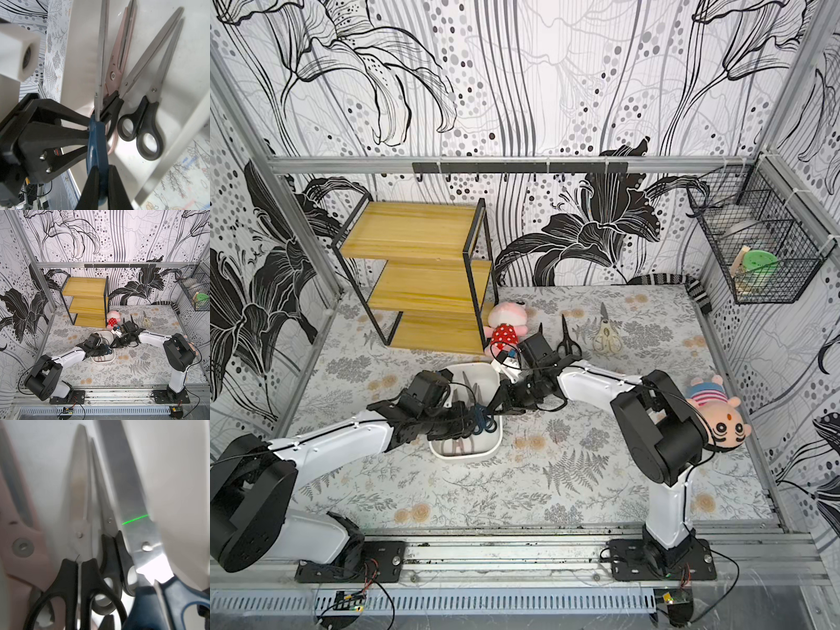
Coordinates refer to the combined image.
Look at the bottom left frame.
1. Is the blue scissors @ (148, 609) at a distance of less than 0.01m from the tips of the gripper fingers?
no
